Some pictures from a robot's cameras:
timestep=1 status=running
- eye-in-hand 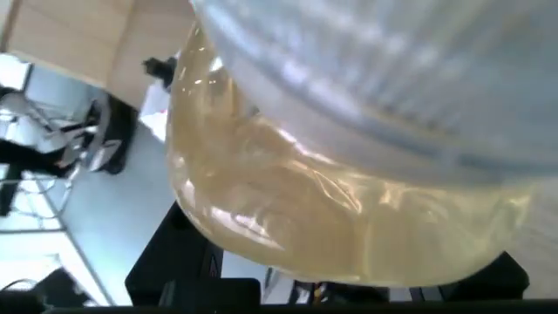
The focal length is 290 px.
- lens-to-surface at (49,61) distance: 820mm
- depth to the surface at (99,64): 903mm
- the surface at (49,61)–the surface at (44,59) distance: 10mm
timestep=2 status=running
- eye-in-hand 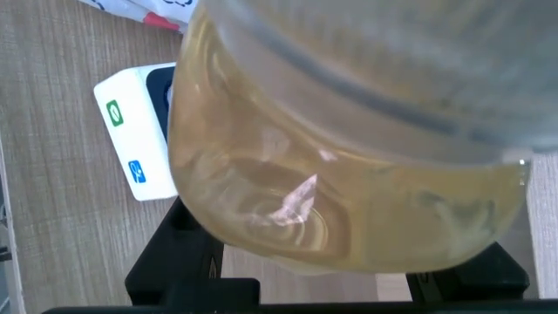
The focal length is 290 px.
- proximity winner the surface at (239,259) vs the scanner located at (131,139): the scanner located at (131,139)
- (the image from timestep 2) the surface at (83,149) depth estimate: 206mm
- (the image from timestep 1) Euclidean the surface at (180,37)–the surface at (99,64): 350mm
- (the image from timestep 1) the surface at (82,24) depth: 839mm
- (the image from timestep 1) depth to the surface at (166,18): 828mm
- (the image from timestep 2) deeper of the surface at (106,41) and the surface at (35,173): the surface at (106,41)
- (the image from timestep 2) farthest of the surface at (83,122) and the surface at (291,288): the surface at (291,288)
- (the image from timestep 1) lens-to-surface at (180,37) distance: 748mm
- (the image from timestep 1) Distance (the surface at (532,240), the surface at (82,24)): 1105mm
